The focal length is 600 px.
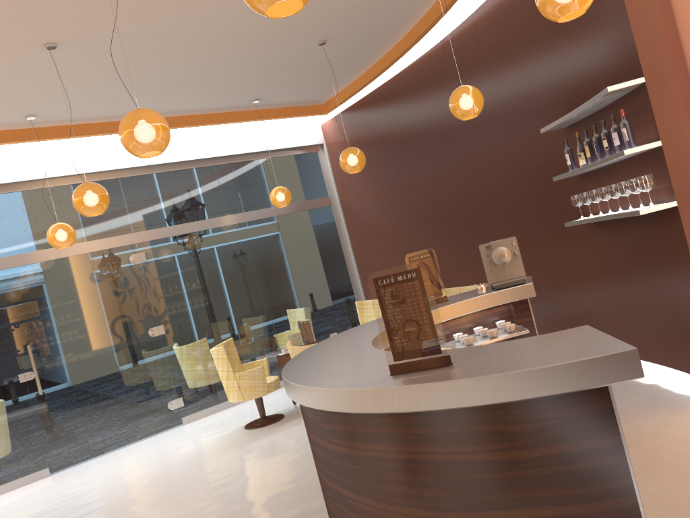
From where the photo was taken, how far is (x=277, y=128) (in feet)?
30.4

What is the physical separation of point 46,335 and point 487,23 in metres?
6.19

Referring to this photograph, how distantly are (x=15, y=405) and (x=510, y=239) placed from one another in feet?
19.6

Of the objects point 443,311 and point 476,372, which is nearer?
point 476,372

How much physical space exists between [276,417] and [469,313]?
3.55 metres

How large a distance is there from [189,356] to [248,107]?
3545 millimetres

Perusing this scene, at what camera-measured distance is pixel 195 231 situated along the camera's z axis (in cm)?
841

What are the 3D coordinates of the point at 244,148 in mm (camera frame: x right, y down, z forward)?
(-1503, -1643, 8914)

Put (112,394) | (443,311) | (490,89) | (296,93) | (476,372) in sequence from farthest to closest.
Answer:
(296,93)
(112,394)
(490,89)
(443,311)
(476,372)

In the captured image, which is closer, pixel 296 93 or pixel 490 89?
pixel 490 89

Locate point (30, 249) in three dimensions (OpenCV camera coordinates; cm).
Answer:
(-383, -11, 727)

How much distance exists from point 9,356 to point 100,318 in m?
1.09

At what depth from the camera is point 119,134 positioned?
11.6 feet

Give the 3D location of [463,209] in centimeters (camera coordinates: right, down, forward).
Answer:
(147, -61, 739)

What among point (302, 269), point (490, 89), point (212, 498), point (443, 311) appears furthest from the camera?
point (302, 269)

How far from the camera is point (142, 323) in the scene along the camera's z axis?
7854 millimetres

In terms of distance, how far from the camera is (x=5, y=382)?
6940 millimetres

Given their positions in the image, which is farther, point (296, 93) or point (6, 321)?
point (296, 93)

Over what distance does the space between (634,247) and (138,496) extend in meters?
4.78

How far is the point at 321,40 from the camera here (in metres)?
6.62

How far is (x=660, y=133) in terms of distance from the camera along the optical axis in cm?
404

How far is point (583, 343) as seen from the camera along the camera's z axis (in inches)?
81.8

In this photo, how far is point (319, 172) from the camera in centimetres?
968
